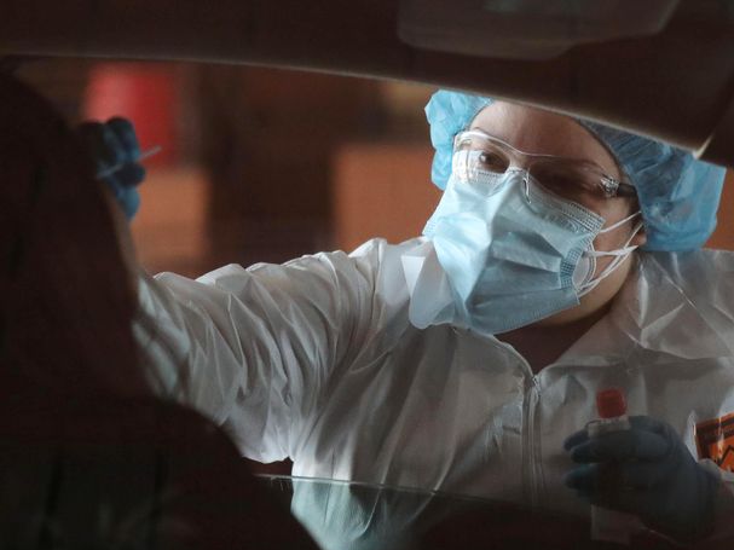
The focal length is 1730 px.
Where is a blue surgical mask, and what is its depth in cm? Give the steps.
Location: (508, 250)
Opposite edges: (443, 197), (576, 304)
Size in the image = sqrt((576 - 443)^2 + (304 - 197)^2) = 171 px
Physical size ≈ 15.5 cm
Depth = focal length * physical size / size in the image = 1730 * 15.5 / 171 = 156.8 cm
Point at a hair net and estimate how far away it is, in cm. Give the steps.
Location: (637, 157)
Opposite edges: (427, 111), (717, 206)
Size in the image = sqrt((717 - 427)^2 + (206 - 111)^2) = 305 px
Physical size ≈ 28.0 cm
Depth = focal length * physical size / size in the image = 1730 * 28.0 / 305 = 158.8 cm
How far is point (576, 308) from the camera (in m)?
1.663
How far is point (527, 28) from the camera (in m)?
1.041
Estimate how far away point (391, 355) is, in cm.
154.7
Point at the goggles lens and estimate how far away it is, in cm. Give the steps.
Location: (538, 168)
Opposite edges: (454, 149), (633, 195)
Size in the image = sqrt((633 - 454)^2 + (195 - 149)^2) = 185 px
Physical size ≈ 16.4 cm
Depth = focal length * physical size / size in the image = 1730 * 16.4 / 185 = 153.4 cm
